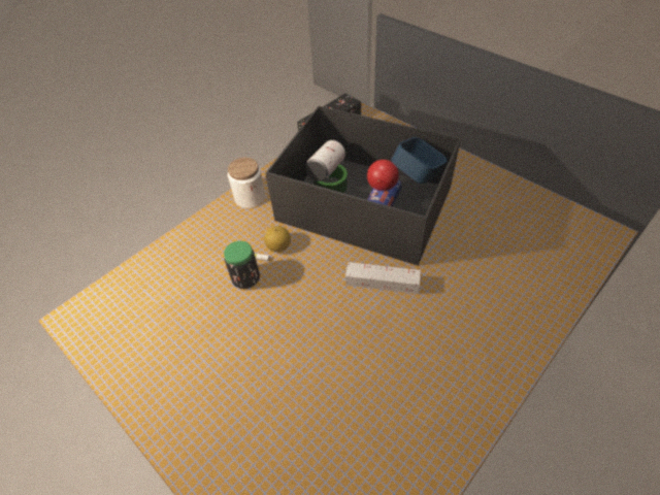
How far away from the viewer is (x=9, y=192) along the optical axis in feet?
7.98

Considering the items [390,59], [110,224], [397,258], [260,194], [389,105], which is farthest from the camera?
[110,224]

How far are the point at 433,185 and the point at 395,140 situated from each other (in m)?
0.17

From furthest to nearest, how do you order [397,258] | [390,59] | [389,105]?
[389,105] > [390,59] > [397,258]

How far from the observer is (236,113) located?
279.5cm

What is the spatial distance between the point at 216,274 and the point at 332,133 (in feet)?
1.72

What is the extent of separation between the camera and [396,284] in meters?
1.07

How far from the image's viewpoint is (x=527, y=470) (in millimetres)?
1481

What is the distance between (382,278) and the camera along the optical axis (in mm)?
1072

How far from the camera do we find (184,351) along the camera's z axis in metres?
1.02

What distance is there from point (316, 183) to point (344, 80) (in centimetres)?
167.4

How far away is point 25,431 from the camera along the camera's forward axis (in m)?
1.63

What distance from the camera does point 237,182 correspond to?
1216mm

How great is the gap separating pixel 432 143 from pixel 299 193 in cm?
38.2

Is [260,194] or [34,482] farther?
[34,482]

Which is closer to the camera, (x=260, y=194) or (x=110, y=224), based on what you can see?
(x=260, y=194)

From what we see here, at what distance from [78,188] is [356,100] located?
1696mm

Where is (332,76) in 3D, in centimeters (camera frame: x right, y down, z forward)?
(1.5, -102.3, 280.3)

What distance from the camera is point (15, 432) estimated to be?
1.63 m

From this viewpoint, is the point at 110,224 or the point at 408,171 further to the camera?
the point at 110,224

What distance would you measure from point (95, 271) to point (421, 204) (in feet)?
5.03

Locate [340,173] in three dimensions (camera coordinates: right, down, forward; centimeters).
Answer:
(3.1, -20.9, 132.3)

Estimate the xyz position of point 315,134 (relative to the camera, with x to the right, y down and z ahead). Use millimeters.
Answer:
(-42, -320, 1323)
